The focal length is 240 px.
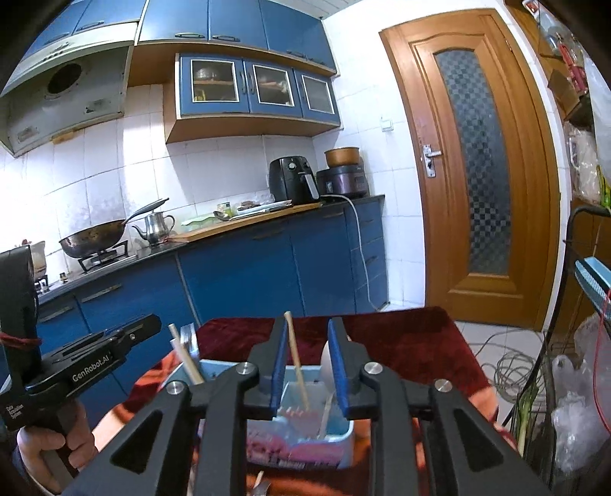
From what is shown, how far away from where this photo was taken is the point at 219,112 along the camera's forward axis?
0.86 meters

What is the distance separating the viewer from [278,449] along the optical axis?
168 millimetres

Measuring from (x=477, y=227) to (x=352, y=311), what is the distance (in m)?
0.86

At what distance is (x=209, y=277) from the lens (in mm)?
750

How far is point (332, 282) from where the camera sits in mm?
1186

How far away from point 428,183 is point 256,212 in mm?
906

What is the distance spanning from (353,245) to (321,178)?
475 mm

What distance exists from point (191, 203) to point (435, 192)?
1.31 metres

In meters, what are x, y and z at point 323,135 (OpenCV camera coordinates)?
(0.130, -0.969, 1.564)

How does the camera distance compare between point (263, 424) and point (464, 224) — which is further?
point (464, 224)

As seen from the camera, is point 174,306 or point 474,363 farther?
point 174,306

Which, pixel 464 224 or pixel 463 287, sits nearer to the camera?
pixel 464 224

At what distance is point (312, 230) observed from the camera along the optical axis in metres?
1.05

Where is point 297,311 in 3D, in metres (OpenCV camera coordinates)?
(-0.038, 0.212, 1.044)

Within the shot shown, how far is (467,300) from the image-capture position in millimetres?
1119

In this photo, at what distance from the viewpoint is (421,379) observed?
0.881 ft

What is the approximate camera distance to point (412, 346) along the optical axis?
34.0cm

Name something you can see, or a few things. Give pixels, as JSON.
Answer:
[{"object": "wooden stick", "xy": [296, 362]}, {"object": "white spoon", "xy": [327, 361]}, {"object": "blue box", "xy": [328, 435]}]
